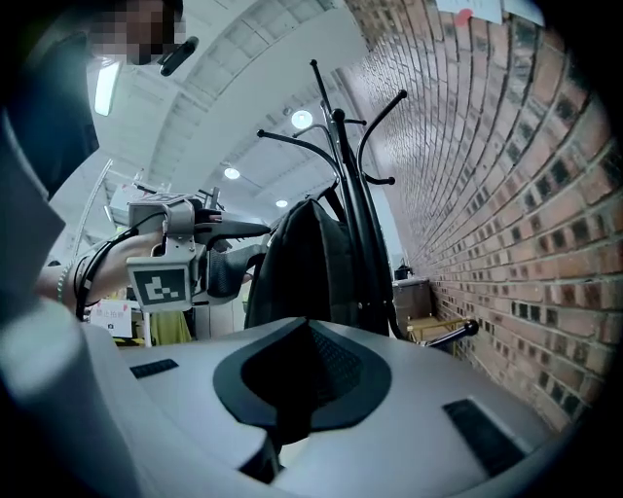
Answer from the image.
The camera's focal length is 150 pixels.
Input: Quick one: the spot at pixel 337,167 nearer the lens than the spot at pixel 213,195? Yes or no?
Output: yes
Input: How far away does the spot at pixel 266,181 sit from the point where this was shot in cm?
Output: 523.7
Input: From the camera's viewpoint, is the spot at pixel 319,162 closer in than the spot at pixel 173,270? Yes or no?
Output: no
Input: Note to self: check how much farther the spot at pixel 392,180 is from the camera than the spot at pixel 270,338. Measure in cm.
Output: 24.4
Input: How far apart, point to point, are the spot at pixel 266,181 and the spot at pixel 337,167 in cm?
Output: 574.1
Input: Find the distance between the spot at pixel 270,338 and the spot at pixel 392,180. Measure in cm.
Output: 40.3
